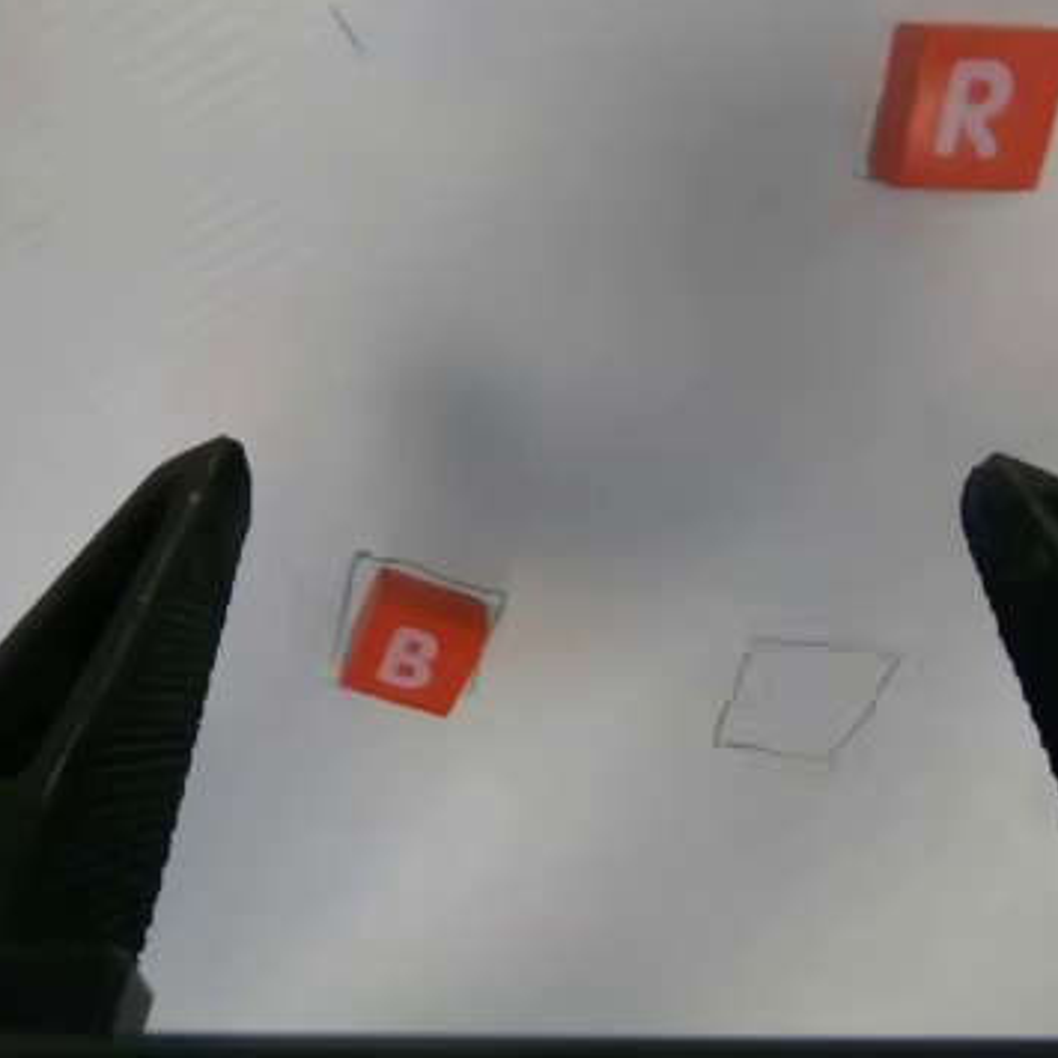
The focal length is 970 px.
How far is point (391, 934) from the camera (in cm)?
30.9
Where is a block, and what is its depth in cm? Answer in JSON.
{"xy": [976, 75], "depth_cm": 17.8}
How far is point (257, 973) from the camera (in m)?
0.314
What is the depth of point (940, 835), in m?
0.303
